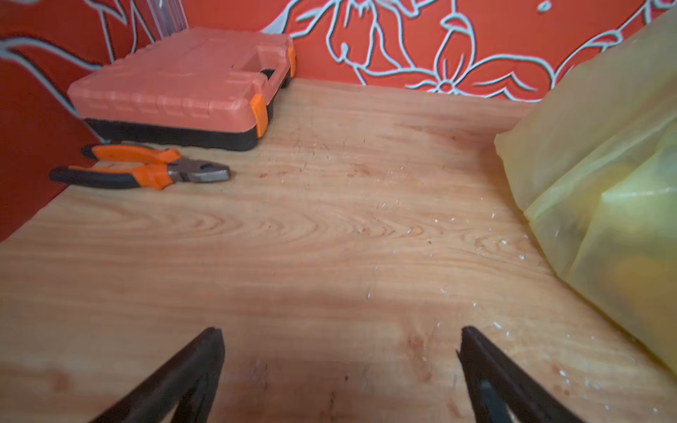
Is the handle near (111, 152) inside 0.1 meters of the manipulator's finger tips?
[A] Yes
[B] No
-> B
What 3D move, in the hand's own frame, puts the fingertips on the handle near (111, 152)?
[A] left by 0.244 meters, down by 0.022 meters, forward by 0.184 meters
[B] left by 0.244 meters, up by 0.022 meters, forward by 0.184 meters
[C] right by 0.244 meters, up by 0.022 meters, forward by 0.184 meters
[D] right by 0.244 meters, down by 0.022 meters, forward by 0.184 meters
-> B
